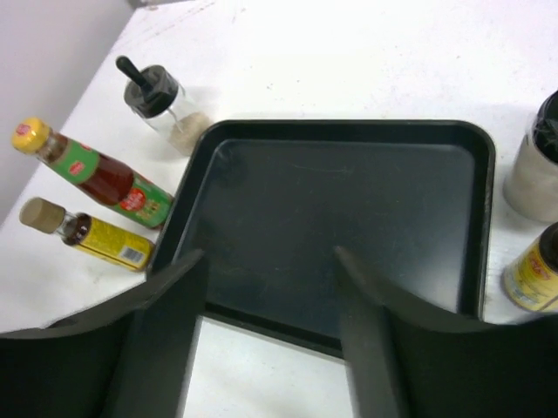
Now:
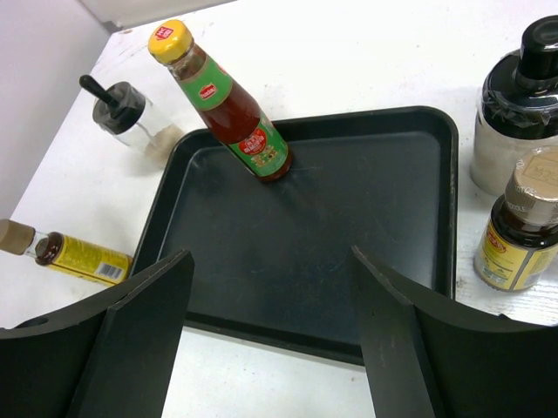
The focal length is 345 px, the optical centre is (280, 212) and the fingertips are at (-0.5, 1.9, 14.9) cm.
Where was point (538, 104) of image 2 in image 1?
out of view
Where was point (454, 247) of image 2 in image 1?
[485, 265]
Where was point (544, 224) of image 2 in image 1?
out of view
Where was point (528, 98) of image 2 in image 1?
out of view
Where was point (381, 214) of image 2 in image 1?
[410, 224]
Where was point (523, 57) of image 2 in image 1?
out of view
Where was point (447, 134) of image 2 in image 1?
[485, 152]
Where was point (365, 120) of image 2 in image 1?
[401, 129]
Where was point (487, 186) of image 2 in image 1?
[521, 208]
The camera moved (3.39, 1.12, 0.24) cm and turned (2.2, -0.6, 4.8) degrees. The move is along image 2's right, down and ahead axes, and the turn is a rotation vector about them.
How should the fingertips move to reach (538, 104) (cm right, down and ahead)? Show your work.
Match in image 1: out of view, so can't triangulate
Estimated depth ~ 19.5 cm
Right of the camera ~ 14.8 cm
Down from the camera ~ -6.2 cm
Offset = (right, down, depth) - fingertips = (14.8, -6.2, 19.5) - (-0.5, 1.9, 14.9) = (15.3, -8.1, 4.6) cm
Between the fingers? no
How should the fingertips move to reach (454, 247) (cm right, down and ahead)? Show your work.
Match in image 1: (485, 265)
Lens distortion: small
With the camera's turn undone = (485, 265) rotated by (-2.2, 0.6, -4.8) degrees = (495, 261)
Shift in x = 495 - 454 = 41 px
Pixels from centre = 495 - 280 = 215 px
Depth = (focal length * move right - pixels from centre * move ahead) / shift = (345 * 3.39 - 215 * 0.24) / 41 = (1169.55 - 51.6) / 41 = 1117.95 / 41 = 27.3 cm
Right of the camera ~ 13.9 cm
Down from the camera ~ 2.9 cm
Offset = (right, down, depth) - fingertips = (13.9, 2.9, 27.3) - (-0.5, 1.9, 14.9) = (14.4, 1.0, 12.4) cm
Between the fingers? no
